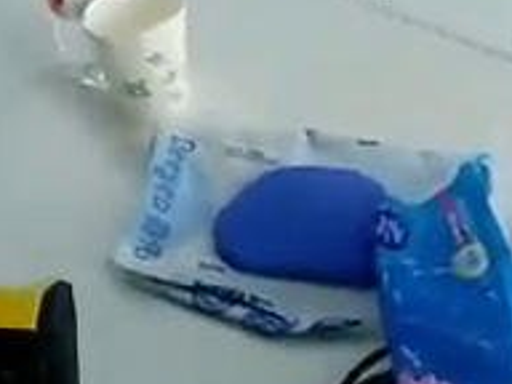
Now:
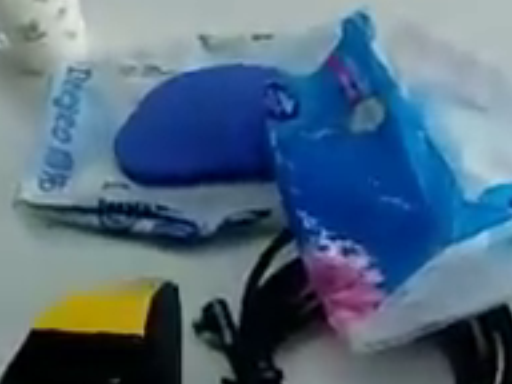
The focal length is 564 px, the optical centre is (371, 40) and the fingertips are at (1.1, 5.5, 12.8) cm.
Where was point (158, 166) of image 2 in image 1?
[257, 258]
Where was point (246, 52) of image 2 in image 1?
[351, 156]
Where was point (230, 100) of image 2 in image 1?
[335, 206]
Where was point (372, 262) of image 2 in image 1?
out of view
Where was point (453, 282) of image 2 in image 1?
out of view
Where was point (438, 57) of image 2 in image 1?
out of view
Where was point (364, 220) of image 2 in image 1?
[461, 363]
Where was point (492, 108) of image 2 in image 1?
out of view
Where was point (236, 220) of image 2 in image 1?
[326, 324]
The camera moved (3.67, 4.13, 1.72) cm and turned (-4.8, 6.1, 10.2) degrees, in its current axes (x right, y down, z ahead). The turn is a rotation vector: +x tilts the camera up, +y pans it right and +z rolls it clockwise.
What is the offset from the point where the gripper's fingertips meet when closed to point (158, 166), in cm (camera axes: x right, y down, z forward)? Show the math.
Same point in image 1: (257, 258)
Lens distortion: too large to triangulate
Depth ≈ 26.8 cm
Right of the camera ≈ -10.9 cm
Down from the camera ≈ 6.5 cm
Offset = (right, down, depth) − fingertips = (-10.9, 6.5, 26.8) − (1.1, 5.5, 12.8) = (-12.0, 1.0, 14.0) cm
Between the fingers? no
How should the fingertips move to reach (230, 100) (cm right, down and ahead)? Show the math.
Same point in image 1: (335, 206)
Lens distortion: small
Without the rotation = (335, 206) rotated by (4.8, -6.1, -10.2) degrees = (301, 166)
Shift in x = 301 − 230 = 71 px
Pixels from centre = 301 − 371 = -70 px
Depth = (focal length × move right − pixels from centre × move ahead) / shift = (564 × 3.67 − (-70) × 1.72) / 71 = (2069.88 − (-120.4)) / 71 = 2190.28 / 71 = 30.8 cm
Right of the camera ≈ -7.9 cm
Down from the camera ≈ 3.4 cm
Offset = (right, down, depth) − fingertips = (-7.9, 3.4, 30.8) − (1.1, 5.5, 12.8) = (-9.0, -2.1, 18.0) cm
Between the fingers? no
